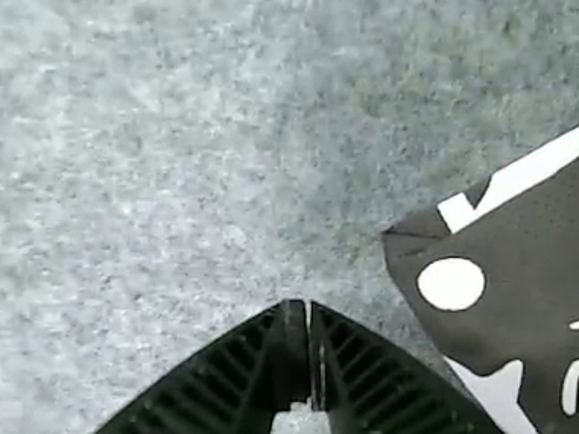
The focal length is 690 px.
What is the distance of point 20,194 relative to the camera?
0.424ft

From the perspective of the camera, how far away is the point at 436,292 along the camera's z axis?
0.408 feet

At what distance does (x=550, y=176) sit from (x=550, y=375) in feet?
0.124

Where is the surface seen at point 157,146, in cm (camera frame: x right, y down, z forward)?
(-2.4, -1.3, 12.5)

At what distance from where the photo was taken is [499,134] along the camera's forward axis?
0.121m

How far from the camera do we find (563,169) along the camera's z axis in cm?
11.8

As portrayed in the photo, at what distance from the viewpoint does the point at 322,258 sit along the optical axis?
0.129 meters

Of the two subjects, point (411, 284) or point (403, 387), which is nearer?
point (403, 387)

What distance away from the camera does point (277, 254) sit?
129mm

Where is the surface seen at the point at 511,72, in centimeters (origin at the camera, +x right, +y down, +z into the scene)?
(3.9, -2.5, 11.9)

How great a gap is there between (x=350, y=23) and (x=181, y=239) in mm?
50

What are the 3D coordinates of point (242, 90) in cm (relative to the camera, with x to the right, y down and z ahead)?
(-0.8, -2.2, 12.2)

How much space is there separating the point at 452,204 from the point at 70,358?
79 millimetres

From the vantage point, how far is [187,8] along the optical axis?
0.119 meters

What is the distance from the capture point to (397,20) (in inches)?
4.60

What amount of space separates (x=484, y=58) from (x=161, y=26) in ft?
0.183

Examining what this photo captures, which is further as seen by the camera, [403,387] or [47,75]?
[47,75]

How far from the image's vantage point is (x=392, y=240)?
0.414ft

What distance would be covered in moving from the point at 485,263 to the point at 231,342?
0.047 meters
